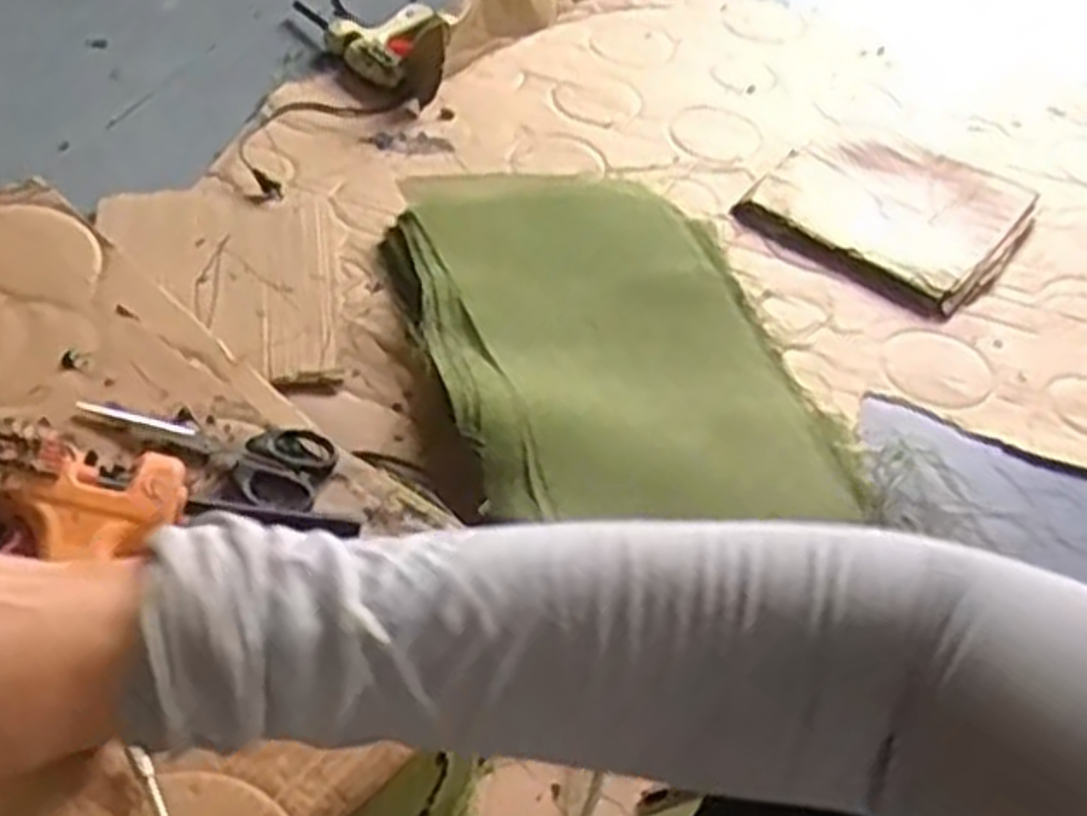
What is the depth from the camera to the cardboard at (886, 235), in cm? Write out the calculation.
Edges: (785, 157), (1005, 265)
Actual size across the view ≈ 30.0 cm
Size in the image = √((1005 − 785)² + (265 − 157)²) = 245 px
Focal length ≈ 1160 px
Distance from the camera = focal length × actual size / size in the image = 1160 × 30.0 / 245 = 142.0 cm
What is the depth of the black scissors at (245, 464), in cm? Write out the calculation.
Edges: (77, 414), (337, 452)
Actual size across the view ≈ 15.2 cm
Size in the image = √((337 − 77)² + (452 − 414)²) = 263 px
Distance from the camera = focal length × actual size / size in the image = 1160 × 15.2 / 263 = 67.0 cm
